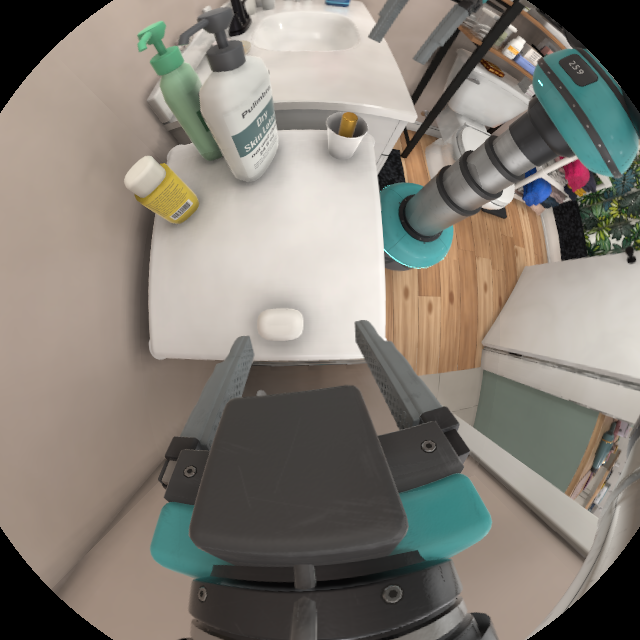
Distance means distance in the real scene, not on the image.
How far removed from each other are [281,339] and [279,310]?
0.032m

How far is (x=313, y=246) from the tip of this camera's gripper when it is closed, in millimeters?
158

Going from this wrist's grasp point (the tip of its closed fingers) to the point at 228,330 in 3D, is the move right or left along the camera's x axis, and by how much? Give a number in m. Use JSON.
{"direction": "left", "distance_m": 0.106}

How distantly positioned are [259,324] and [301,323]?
0.046 meters

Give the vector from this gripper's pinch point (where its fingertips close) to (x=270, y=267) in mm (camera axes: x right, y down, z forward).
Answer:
(-50, -80, 113)

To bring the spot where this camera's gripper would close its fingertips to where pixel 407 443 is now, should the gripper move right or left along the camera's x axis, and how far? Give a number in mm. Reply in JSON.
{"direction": "right", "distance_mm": 36}

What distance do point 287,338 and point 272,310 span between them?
0.035 metres

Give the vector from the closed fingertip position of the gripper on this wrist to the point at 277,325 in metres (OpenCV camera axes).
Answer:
(-0.033, -0.008, 0.076)

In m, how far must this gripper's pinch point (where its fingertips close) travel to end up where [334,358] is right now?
0.140

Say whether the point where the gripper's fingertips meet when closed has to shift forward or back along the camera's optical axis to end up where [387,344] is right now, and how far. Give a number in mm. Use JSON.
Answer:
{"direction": "back", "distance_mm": 41}

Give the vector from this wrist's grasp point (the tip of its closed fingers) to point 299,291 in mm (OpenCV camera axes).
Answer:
(-13, -49, 118)

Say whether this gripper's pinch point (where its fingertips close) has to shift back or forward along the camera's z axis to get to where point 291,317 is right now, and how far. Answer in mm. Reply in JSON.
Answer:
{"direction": "forward", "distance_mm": 77}

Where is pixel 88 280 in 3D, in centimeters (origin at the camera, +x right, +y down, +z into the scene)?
(-28.3, -4.8, 17.5)

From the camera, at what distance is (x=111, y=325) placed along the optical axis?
0.223m

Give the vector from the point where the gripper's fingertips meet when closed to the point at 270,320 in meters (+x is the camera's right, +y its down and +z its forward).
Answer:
(-0.041, -0.013, 0.075)

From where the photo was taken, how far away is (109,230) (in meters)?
0.201

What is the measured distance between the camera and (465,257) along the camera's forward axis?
3.837 ft

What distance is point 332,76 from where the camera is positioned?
25.5 cm

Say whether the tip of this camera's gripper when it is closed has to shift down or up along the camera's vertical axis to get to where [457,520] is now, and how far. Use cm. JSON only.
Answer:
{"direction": "down", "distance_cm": 2.9}

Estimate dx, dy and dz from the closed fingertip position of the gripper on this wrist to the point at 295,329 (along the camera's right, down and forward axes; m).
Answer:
(-0.014, -0.003, 0.078)
